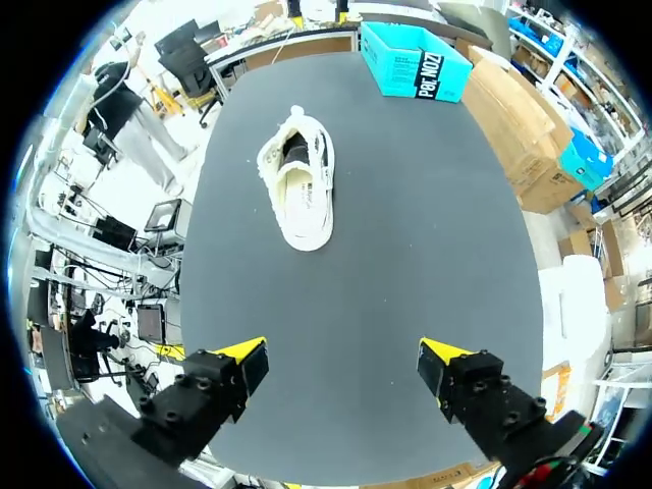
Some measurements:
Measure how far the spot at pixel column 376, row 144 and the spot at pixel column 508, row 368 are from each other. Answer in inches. About 19.4 in.
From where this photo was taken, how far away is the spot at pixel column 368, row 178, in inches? Roughly 13.8 in from the viewpoint.
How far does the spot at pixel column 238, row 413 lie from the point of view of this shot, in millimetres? Around 60 mm.
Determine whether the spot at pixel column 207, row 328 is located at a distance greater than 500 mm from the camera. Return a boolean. false
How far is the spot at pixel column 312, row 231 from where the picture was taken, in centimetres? It's roughly 30.7 cm from the lens.
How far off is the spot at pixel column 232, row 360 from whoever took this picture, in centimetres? Depth: 6.7 cm.
